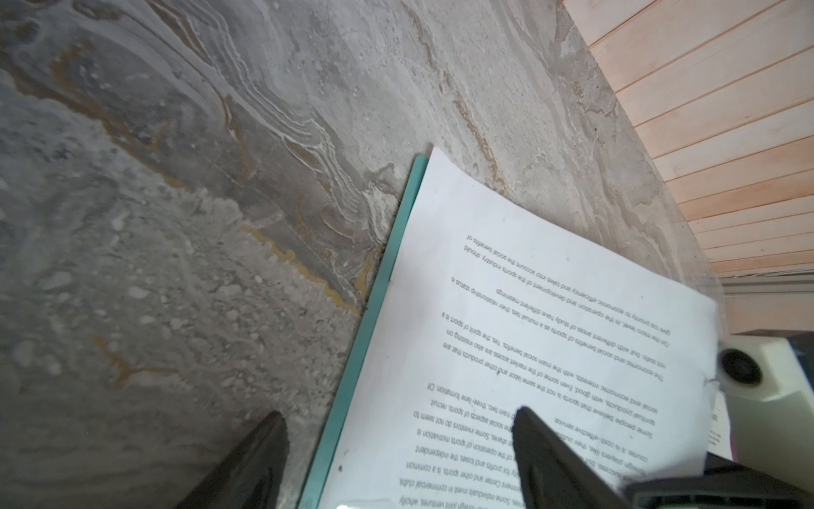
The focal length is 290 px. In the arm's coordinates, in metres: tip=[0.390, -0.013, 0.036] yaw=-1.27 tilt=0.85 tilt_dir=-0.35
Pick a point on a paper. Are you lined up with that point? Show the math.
Paper: pixel (521, 317)
Where the gripper would land if lowered vertically: (359, 408)
Error right in the image ≈ 0.108 m
Error up in the image ≈ 0.034 m
Image right, in the arm's axes = (cos(yaw), sin(yaw)) = (cos(-1.27), sin(-1.27)) = (0.296, -0.955)
Image up, in the arm's axes = (-sin(yaw), cos(yaw)) = (0.955, 0.296)
Move = error right × image right + error up × image up = 0.108 × (0.296, -0.955) + 0.034 × (0.955, 0.296) = (0.064, -0.093) m
Target = tip + move = (0.390, -0.013) + (0.064, -0.093) = (0.454, -0.106) m
Length of the move = √(0.064² + (-0.093)²) = 0.113 m
Lined up (within 0.02 m)? 0.113 ≥ 0.02, so no
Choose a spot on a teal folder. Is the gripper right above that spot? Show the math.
Teal folder: pixel (318, 474)
Where the gripper would land if lowered vertically: (359, 408)
Error right in the image ≈ -0.016 m
Error up in the image ≈ -0.018 m
Image right, in the arm's axes = (cos(yaw), sin(yaw)) = (cos(-1.27), sin(-1.27)) = (0.296, -0.955)
Image up, in the arm's axes = (-sin(yaw), cos(yaw)) = (0.955, 0.296)
Move = error right × image right + error up × image up = -0.016 × (0.296, -0.955) + (-0.018) × (0.955, 0.296) = (-0.022, 0.010) m
Target = tip + move = (0.390, -0.013) + (-0.022, 0.010) = (0.368, -0.003) m
Length of the move = √((-0.022)² + 0.010²) = 0.024 m
Lined up (within 0.02 m)? 0.024 ≥ 0.02, so no
